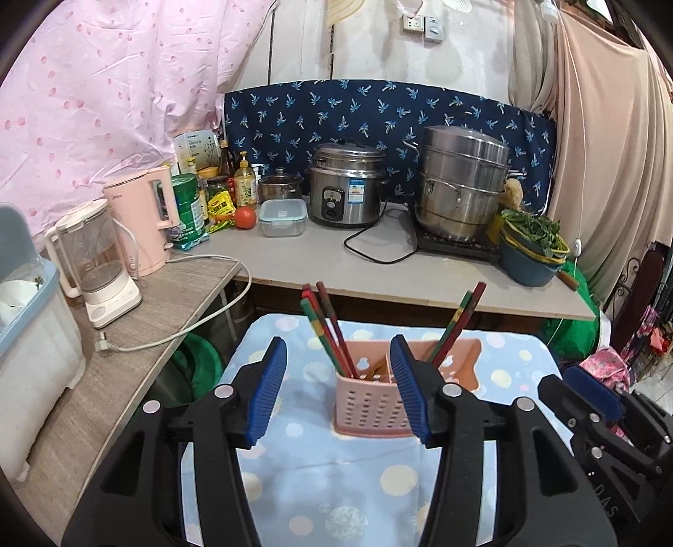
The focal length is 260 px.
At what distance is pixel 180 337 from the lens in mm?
383

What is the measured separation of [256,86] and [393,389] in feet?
4.14

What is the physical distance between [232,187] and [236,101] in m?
0.43

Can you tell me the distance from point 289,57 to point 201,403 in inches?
49.88

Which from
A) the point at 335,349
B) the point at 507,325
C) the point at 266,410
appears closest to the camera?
the point at 266,410

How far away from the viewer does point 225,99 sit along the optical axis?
882 mm

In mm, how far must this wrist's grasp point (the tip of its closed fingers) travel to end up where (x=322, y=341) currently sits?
109

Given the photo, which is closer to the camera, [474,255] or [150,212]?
[150,212]

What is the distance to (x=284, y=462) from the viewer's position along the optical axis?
27.9cm

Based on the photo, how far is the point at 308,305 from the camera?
21.3 cm

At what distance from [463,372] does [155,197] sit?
717 mm

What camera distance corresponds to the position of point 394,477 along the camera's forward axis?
26.2 centimetres

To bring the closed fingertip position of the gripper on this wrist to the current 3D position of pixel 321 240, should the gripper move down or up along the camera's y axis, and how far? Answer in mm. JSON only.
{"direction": "up", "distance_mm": 131}

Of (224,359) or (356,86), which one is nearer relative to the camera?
(224,359)

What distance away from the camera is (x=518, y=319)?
65.3 centimetres

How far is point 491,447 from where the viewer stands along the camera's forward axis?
10.85 inches

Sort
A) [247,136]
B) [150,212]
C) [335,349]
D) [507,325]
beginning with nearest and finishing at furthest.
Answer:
[335,349], [150,212], [507,325], [247,136]

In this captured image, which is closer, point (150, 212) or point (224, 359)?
point (150, 212)

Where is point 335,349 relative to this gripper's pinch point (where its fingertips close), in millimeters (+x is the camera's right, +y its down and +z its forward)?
(-2, 42, 122)

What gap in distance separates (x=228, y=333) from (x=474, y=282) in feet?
2.28

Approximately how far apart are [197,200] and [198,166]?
329 millimetres

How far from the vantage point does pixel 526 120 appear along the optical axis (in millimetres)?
699

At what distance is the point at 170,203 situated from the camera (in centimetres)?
50.2

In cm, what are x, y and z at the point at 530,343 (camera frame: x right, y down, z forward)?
(45.1, 16.4, 46.6)

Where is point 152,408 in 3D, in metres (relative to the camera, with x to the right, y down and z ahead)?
(-0.061, 0.045, 0.060)

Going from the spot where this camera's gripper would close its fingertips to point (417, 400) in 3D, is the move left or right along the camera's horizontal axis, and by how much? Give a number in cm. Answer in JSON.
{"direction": "right", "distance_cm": 2.7}

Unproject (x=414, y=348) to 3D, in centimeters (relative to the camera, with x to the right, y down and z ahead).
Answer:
(9.7, 9.4, 30.3)
